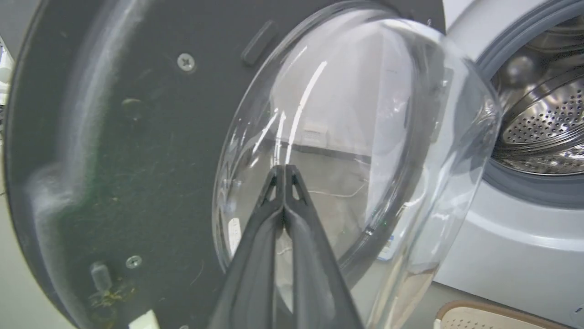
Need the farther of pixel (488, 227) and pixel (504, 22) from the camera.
pixel (488, 227)
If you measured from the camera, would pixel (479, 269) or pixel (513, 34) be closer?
pixel (513, 34)
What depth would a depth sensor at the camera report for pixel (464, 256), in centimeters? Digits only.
47.6
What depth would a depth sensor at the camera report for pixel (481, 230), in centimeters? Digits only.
42.8
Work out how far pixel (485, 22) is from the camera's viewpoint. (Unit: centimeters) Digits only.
30.2
